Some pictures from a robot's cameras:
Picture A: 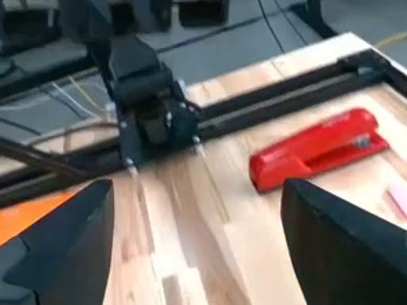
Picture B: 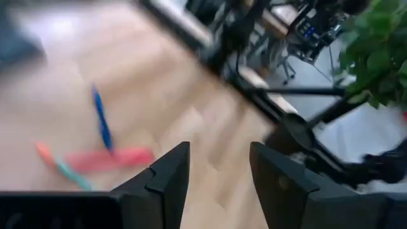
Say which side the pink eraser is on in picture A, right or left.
right
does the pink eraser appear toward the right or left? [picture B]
left
